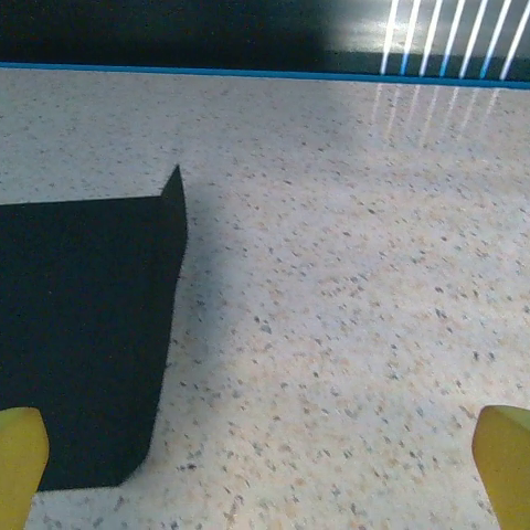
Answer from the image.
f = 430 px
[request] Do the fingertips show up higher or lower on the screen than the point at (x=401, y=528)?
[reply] Higher
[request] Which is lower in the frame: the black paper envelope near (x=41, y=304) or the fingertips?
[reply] The fingertips
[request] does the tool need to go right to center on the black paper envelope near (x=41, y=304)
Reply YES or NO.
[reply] NO
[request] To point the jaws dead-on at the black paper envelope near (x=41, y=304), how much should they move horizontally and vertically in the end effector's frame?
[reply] Left 10.8 centimetres, down 4.0 centimetres
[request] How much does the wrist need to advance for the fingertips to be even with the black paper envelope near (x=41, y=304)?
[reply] Approximately 11.8 centimetres
